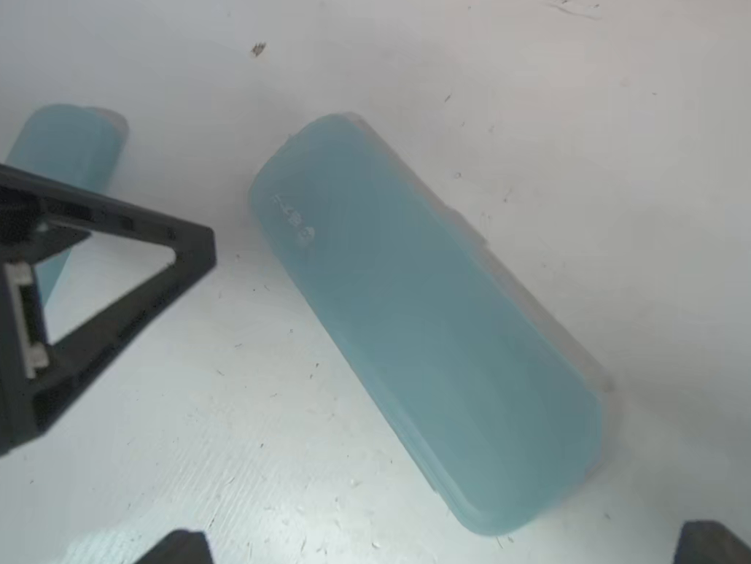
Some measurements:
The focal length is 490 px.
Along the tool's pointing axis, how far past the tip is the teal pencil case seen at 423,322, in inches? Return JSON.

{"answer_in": 5.3}

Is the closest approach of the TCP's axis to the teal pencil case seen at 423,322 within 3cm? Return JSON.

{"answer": false}

